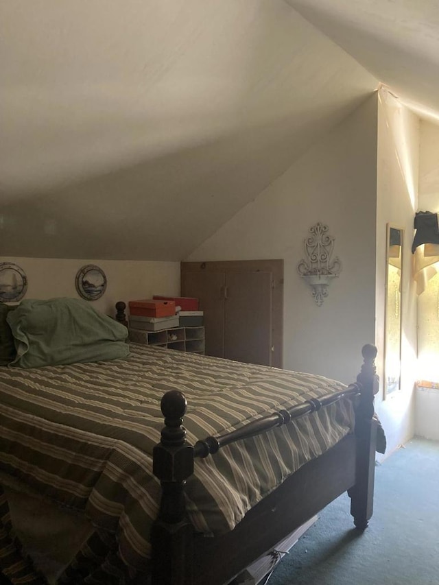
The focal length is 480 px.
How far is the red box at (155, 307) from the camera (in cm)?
374.6
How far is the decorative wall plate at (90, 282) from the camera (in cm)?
369.3
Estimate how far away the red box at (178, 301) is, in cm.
403.5
